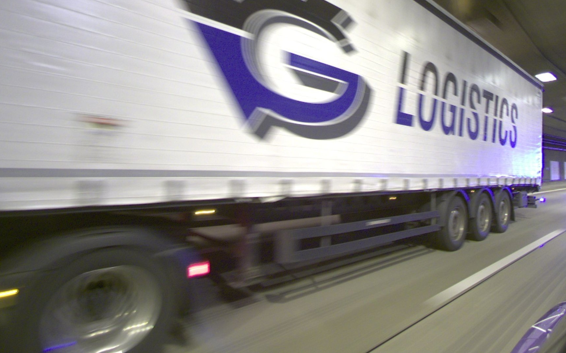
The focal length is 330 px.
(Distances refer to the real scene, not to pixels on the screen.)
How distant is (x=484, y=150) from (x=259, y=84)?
548 cm

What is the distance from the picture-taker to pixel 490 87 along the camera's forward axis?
662 cm

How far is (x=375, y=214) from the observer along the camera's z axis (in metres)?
7.42

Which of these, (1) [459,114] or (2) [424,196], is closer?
(1) [459,114]

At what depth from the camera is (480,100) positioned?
6.28 metres

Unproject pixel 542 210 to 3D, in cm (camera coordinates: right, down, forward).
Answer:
(886, 111, 1119)

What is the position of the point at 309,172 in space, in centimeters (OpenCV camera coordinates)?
(26, -4, 321)

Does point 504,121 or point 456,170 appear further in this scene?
point 504,121

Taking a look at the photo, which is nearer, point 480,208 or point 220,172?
point 220,172

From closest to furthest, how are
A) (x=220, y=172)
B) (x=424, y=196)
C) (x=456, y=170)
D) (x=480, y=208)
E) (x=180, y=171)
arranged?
(x=180, y=171) → (x=220, y=172) → (x=456, y=170) → (x=424, y=196) → (x=480, y=208)

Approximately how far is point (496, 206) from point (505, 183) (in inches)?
22.2

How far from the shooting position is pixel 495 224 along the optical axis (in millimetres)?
7028

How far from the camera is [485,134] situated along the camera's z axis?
640cm

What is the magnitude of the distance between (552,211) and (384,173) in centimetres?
1046

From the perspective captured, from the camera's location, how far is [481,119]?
20.6ft

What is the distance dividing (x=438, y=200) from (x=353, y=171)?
2.62m

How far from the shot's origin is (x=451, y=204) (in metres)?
5.65

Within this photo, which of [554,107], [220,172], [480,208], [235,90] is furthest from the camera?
[554,107]

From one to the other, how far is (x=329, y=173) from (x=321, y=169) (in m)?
0.11

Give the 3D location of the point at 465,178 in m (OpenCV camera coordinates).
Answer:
(3.20, 0.02, 5.75)

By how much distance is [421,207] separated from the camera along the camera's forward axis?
19.6 ft

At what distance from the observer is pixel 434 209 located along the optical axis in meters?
5.81

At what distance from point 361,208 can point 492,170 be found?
8.84ft
